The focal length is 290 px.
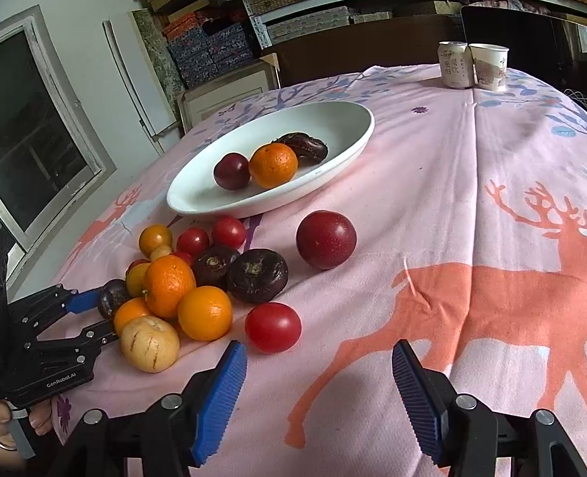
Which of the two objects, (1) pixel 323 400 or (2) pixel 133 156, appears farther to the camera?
(2) pixel 133 156

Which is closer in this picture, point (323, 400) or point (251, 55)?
point (323, 400)

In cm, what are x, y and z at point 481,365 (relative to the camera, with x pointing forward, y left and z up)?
(10.5, -8.8, -5.8)

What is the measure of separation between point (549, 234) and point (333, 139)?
25.8 cm

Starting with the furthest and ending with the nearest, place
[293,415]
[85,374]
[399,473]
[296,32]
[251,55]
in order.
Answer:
1. [251,55]
2. [296,32]
3. [85,374]
4. [293,415]
5. [399,473]

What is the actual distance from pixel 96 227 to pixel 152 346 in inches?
16.09

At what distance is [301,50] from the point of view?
45.50 inches

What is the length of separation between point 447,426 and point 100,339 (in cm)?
23.2

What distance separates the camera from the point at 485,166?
8.60 inches

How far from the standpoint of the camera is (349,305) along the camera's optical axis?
16.3 centimetres

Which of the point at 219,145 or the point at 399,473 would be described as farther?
the point at 219,145

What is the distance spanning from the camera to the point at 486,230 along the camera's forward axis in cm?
16.7

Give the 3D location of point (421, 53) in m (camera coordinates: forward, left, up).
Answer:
(0.959, -0.511, 0.814)

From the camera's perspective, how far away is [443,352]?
0.12 meters

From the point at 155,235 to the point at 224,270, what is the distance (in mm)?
115

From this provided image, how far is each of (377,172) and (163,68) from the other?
1.73m

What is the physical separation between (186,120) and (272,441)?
172.6cm

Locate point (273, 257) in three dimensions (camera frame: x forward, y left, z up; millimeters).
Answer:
(192, 13, -13)

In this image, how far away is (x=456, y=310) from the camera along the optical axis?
5.27 inches

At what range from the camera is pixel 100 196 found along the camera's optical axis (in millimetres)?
1173

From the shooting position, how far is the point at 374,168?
272 mm

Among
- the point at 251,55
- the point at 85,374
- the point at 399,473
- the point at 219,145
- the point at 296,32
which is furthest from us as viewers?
the point at 251,55

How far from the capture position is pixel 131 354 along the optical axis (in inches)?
6.15
